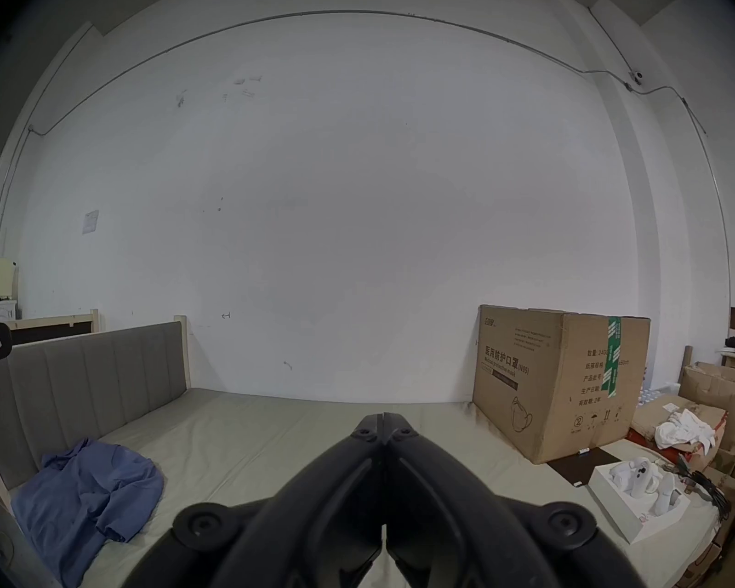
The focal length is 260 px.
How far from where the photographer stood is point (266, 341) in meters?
1.178

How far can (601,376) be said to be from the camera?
58.7 cm

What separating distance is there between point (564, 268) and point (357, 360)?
1.240 metres

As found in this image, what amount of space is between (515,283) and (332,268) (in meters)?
0.913

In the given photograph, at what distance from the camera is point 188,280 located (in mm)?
1175

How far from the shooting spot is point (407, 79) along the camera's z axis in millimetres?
1197

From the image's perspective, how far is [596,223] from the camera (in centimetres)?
119.3

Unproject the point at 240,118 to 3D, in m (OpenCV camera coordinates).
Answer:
(-0.746, -1.022, 1.190)

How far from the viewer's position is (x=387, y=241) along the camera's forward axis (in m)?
1.188

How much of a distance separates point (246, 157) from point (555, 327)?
155.6 cm

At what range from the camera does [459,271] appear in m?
1.191

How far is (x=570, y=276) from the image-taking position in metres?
1.189

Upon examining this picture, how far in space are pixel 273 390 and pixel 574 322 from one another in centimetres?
127.3

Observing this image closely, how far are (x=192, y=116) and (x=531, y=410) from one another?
232.3 centimetres

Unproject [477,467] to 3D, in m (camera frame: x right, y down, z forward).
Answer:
(0.326, 0.519, 0.621)

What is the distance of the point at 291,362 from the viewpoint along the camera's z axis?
117.8 cm

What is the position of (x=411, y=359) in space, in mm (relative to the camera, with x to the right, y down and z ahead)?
(206, 308, 1185)

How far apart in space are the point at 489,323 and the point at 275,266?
3.364ft
